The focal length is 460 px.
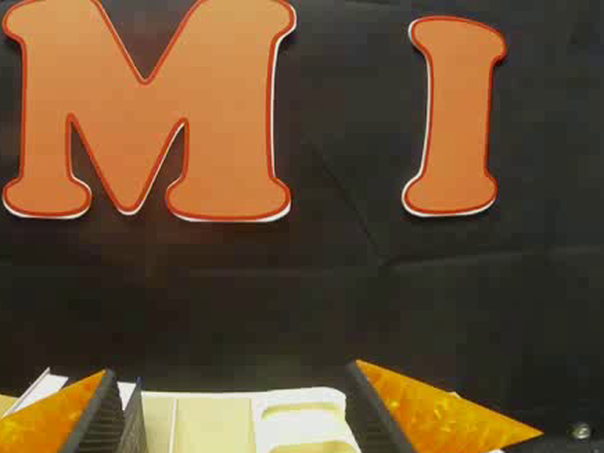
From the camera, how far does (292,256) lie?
0.578 metres

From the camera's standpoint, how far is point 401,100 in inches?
21.79

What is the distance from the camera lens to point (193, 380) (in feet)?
2.023

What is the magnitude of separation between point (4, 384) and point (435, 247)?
72.3 centimetres

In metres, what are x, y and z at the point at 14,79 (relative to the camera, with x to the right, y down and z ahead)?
(-0.362, -0.209, 0.448)

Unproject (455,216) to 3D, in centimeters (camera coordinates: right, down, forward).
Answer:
(22.1, -1.1, 60.9)

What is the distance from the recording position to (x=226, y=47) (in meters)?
0.488

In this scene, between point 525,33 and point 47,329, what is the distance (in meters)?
0.901

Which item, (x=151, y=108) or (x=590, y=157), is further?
(x=590, y=157)

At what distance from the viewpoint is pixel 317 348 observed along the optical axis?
63.0 cm

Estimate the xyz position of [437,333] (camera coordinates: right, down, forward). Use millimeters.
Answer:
(218, 193, 664)

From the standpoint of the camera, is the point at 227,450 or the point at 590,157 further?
the point at 590,157

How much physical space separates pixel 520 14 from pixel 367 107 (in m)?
0.353

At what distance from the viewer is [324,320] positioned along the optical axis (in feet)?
2.024

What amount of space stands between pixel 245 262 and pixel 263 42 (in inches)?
12.48

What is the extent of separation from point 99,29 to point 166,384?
0.578 metres

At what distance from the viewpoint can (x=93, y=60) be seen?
459mm

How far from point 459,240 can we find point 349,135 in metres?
0.242

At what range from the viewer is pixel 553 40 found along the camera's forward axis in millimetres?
605

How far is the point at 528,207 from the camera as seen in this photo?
0.642 metres
